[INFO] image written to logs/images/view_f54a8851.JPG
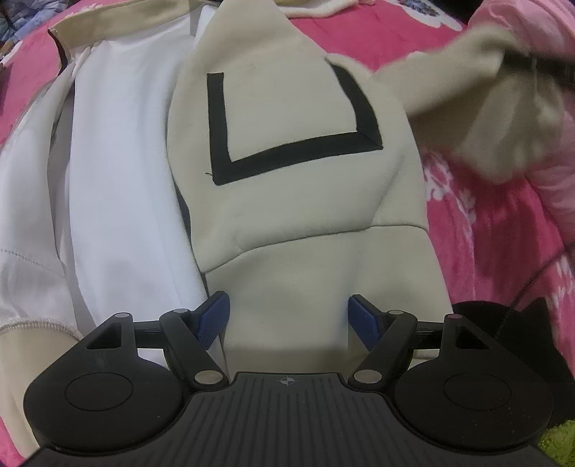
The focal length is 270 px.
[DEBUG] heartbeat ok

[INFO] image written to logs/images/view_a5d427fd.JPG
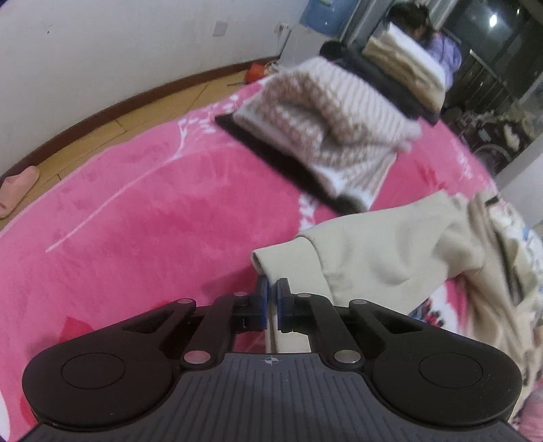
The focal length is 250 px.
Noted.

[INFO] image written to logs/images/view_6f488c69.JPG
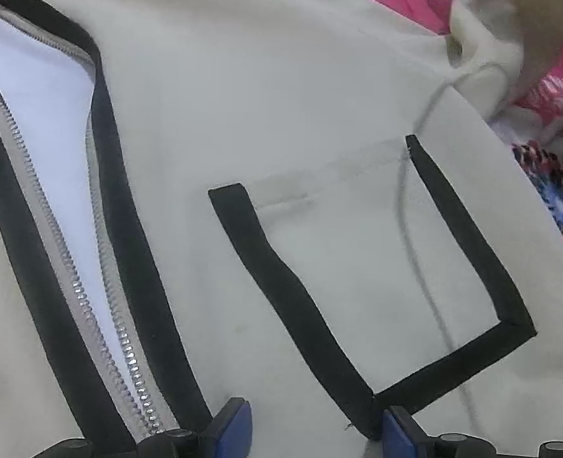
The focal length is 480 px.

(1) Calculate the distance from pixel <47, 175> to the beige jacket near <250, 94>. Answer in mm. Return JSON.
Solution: {"answer_mm": 106}
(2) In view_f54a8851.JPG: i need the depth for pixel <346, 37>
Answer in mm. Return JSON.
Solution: {"answer_mm": 274}
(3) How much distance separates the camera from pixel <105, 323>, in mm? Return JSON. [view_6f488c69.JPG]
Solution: {"answer_mm": 166}
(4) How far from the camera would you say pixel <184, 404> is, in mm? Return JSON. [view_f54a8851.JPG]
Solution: {"answer_mm": 52}
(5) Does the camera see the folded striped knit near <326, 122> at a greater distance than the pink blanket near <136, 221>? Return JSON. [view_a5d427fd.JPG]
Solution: {"answer": true}
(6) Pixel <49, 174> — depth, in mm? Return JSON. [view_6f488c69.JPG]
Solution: {"answer_mm": 197}
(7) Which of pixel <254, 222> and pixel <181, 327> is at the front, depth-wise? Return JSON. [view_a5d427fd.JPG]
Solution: {"answer": "pixel <181, 327>"}
